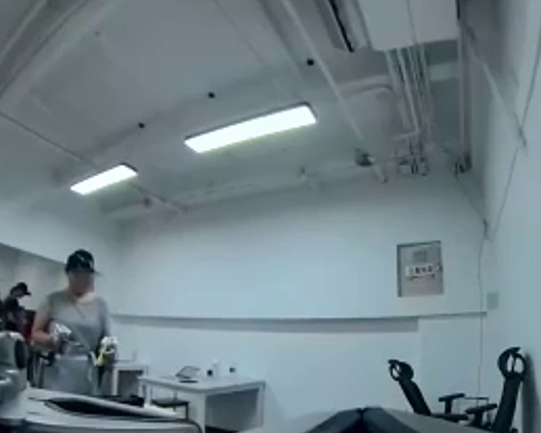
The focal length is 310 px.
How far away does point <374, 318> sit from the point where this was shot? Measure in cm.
281.5 cm, roughly.

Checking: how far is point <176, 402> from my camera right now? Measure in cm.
Roughly 337.0 cm from the viewpoint.

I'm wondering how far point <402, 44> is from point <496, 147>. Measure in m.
0.897 m or so.

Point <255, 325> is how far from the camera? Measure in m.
That's 3.504 m.

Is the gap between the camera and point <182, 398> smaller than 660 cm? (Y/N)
Y

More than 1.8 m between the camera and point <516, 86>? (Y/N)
N

